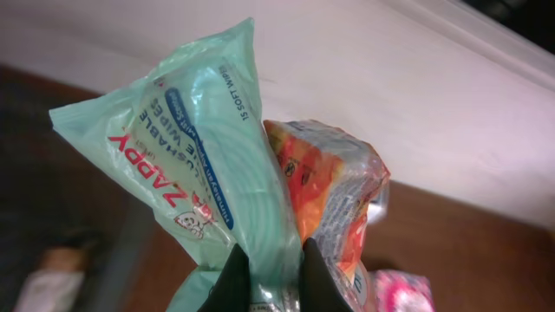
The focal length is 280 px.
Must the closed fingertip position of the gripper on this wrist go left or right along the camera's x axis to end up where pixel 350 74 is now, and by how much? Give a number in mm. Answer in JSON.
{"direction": "right", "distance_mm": 118}

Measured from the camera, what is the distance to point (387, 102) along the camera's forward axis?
1.665 ft

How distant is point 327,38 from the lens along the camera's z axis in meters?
0.404

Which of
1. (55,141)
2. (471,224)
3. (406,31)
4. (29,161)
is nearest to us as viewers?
(406,31)

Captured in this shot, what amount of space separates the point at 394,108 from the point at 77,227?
21.91 inches

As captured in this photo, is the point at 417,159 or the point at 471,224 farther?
the point at 471,224

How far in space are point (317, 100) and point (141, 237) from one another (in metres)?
0.375

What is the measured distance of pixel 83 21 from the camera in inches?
15.59

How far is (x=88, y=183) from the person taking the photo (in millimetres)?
452

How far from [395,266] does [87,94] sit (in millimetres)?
712

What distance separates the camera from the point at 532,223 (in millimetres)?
895

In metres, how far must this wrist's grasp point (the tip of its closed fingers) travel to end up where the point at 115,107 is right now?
0.084

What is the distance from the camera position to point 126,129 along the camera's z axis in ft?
0.356

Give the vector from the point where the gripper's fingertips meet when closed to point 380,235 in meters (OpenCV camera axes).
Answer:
(0.231, 0.144, 0.539)

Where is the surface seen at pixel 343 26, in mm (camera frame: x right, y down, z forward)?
(90, -179, 386)

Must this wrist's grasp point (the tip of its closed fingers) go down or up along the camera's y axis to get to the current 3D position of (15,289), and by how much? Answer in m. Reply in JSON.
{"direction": "down", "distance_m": 0.127}

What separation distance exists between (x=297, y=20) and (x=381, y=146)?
1.159 feet

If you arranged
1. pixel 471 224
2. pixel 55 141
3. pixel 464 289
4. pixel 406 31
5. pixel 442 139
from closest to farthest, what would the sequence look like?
pixel 406 31 < pixel 55 141 < pixel 442 139 < pixel 464 289 < pixel 471 224

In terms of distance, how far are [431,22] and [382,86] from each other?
120 millimetres

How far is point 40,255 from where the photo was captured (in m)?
0.364

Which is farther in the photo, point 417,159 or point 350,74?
point 417,159

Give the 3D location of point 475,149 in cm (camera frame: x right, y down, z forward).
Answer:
(43.0, -1.6, 60.9)

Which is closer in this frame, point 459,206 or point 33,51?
point 33,51

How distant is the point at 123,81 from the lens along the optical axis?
0.498m

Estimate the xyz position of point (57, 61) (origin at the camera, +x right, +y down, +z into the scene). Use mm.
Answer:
(-366, -158, 461)

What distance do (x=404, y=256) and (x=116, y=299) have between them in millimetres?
567

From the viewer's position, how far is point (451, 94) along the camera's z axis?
481mm
